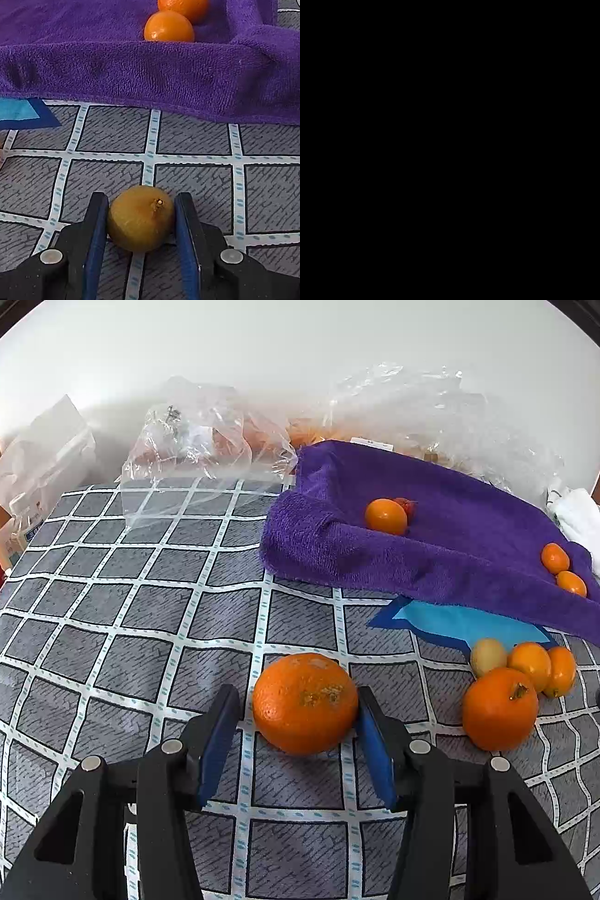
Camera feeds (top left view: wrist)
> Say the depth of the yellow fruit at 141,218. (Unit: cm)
10.6 centimeters
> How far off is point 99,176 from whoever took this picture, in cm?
14.0 centimeters
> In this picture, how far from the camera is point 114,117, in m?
0.161 meters
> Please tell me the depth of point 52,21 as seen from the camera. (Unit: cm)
23.3 centimeters
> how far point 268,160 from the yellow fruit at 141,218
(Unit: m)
0.070 meters
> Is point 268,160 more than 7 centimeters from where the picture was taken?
yep
